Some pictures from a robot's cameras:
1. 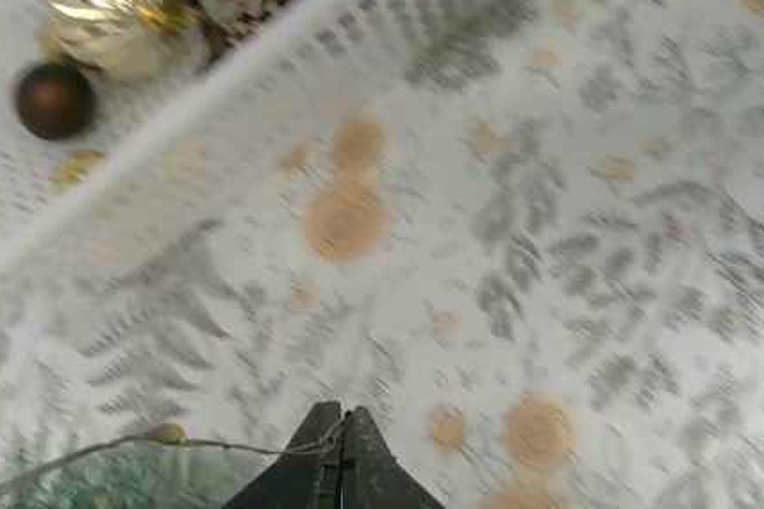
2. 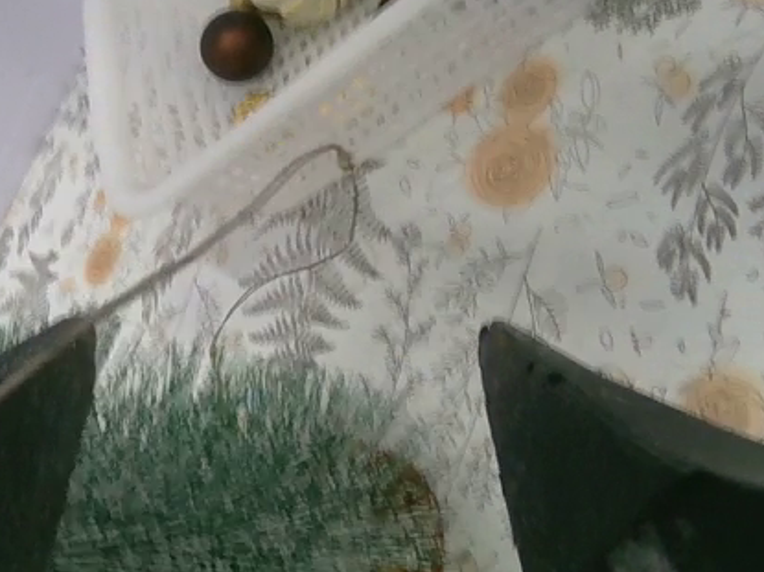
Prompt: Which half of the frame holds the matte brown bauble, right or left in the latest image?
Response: left

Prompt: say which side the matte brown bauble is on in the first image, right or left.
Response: left

